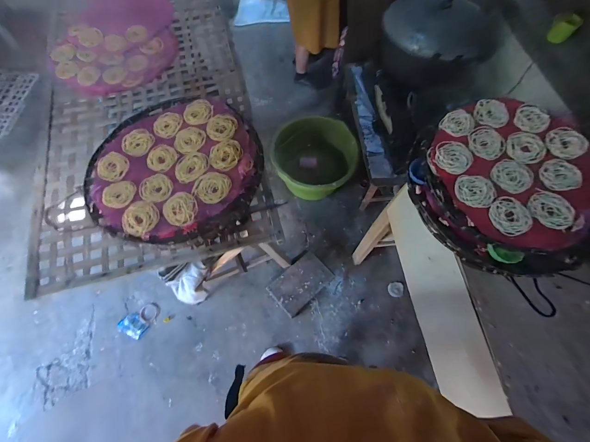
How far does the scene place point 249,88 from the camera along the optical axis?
222.5 centimetres

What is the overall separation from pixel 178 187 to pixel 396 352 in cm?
128.9

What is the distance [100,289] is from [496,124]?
1869 mm

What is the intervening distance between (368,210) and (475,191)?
3.537 ft

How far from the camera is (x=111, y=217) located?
1.837 ft

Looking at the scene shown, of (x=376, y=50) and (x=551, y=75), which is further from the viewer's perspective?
(x=376, y=50)

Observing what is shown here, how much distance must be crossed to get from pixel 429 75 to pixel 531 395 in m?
1.097

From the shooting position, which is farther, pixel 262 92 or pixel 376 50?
pixel 262 92

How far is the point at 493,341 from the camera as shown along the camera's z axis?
0.528 metres

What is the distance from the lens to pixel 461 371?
612 mm

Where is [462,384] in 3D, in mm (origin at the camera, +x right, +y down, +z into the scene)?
(384, 378, 608)

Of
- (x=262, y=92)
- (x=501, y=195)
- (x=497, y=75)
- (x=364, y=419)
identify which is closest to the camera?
(x=364, y=419)

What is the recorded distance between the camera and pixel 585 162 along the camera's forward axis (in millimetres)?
530

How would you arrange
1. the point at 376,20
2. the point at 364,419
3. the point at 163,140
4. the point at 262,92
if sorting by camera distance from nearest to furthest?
the point at 364,419
the point at 163,140
the point at 376,20
the point at 262,92

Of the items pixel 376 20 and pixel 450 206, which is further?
pixel 376 20

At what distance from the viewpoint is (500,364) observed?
51.7 centimetres

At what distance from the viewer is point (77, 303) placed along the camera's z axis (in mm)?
1453

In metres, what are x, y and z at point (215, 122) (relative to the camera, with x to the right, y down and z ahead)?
(-0.192, -0.239, 0.638)

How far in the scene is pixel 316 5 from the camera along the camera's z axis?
5.020 feet

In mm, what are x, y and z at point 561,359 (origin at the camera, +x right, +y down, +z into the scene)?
(520, 272, 517)

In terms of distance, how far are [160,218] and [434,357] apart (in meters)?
0.779

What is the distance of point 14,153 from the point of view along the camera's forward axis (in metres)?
1.612

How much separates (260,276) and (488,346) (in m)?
1.134
